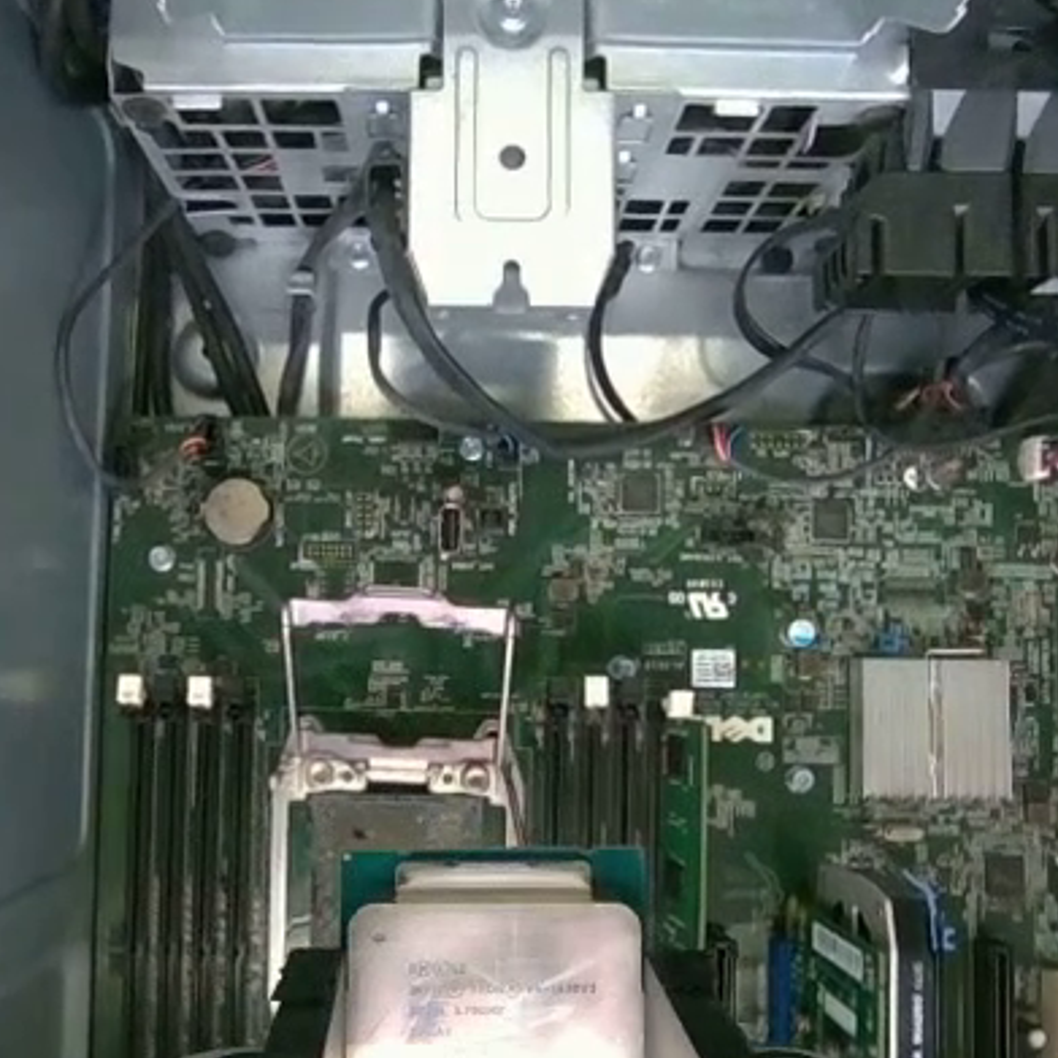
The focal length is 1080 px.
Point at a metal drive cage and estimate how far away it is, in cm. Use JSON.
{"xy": [523, 82], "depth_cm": 25.3}
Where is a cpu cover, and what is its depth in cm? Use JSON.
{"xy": [396, 653], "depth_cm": 32.6}
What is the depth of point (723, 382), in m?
0.34
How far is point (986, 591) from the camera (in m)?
0.32
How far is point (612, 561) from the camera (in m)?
0.33
